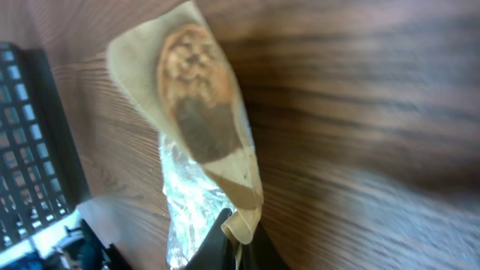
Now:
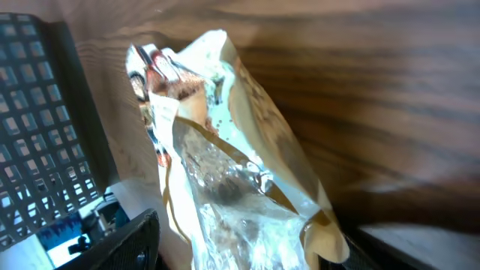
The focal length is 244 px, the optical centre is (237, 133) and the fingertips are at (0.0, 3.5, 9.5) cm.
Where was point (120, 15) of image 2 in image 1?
[99, 42]
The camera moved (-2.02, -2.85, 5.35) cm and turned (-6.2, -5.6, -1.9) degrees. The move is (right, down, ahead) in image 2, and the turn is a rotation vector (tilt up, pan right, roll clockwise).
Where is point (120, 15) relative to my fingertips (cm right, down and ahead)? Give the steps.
Match in image 1: (99, 42)
Lens distortion: small
With the camera's turn undone = (99, 42) rotated by (6.2, 5.6, 1.9) degrees = (127, 12)
Shift in x = 127 - 120 = 7 px, too small to triangulate
Depth by eye ≈ 20.0 cm
Right of the camera ≈ -9.7 cm
Down from the camera ≈ -9.8 cm
From the fingertips = (right, down, depth) - fingertips = (-9.7, -9.8, 20.0) - (0.0, 3.5, 9.5) = (-9.7, -13.3, 10.5) cm
Is that point where the fingertips would close? no
